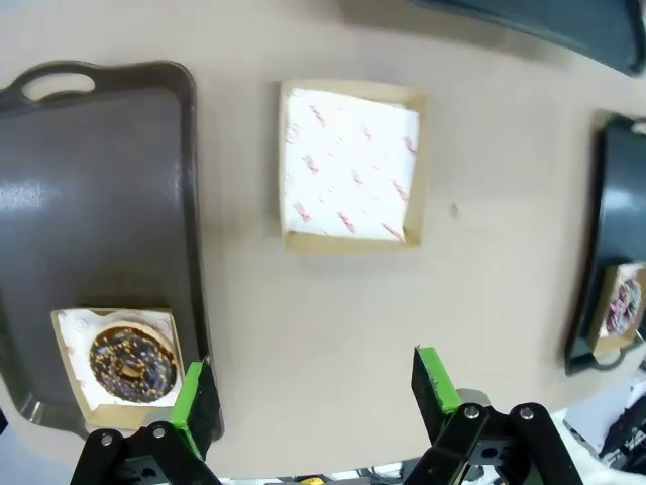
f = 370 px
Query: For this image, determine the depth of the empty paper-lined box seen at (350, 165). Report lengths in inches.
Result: Maybe 13.1 in.
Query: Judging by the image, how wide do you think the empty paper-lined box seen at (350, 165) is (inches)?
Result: Maybe 5.5 in.
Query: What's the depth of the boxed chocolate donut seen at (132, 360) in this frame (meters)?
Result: About 0.303 m.
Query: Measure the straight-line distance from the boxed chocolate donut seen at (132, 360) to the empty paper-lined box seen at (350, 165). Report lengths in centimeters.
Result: Best guess: 27.7 cm.
